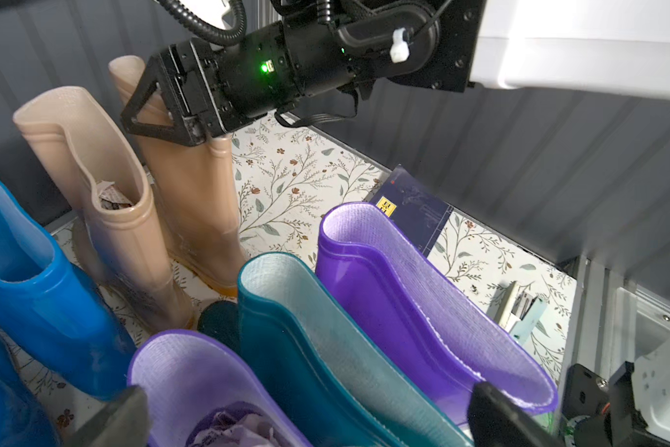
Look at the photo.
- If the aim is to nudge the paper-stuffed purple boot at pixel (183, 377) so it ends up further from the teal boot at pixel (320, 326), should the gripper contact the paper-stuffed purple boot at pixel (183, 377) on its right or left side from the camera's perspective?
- right
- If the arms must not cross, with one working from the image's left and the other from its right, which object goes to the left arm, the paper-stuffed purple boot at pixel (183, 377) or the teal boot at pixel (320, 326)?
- the paper-stuffed purple boot
